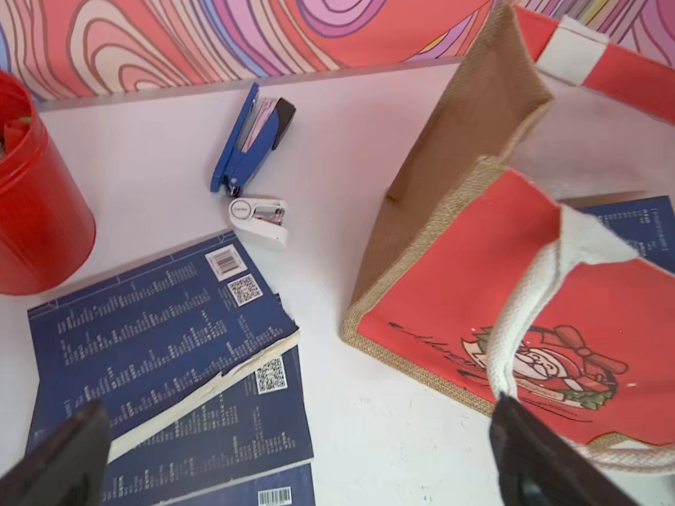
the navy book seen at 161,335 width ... 13.2 centimetres.
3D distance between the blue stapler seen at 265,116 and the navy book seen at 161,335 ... 27.0 centimetres.
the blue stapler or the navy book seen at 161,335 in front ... The navy book.
